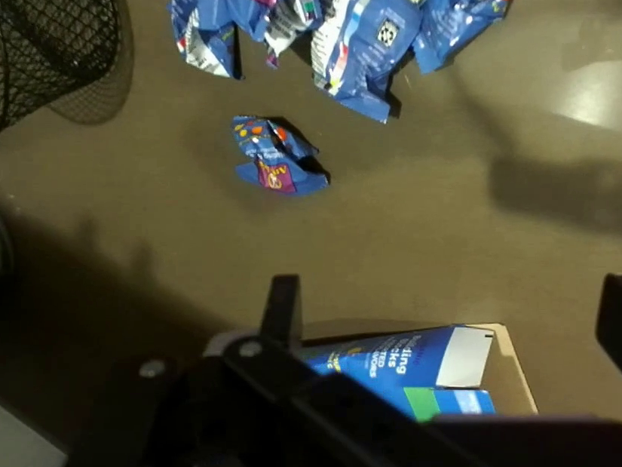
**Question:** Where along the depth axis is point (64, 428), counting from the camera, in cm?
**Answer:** Approximately 64.4 cm.

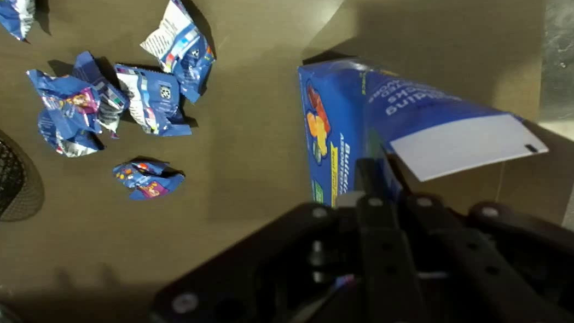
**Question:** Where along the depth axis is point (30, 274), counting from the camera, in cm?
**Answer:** Approximately 64.9 cm.

